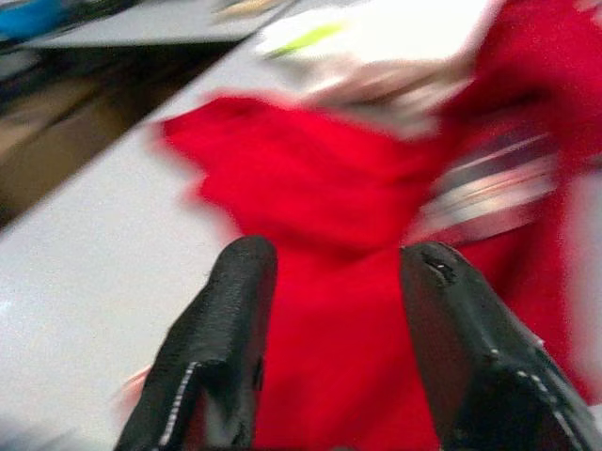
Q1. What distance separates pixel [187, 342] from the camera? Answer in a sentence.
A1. The estimated depth of pixel [187, 342] from the camera is 2.4 inches.

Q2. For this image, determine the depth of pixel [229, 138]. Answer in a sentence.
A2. Pixel [229, 138] is at a depth of 15.4 inches.

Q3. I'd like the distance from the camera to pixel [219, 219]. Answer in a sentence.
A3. The estimated depth of pixel [219, 219] from the camera is 12.4 inches.

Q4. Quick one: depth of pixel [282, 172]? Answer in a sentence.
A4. The distance between the lens and pixel [282, 172] is 12.8 inches.

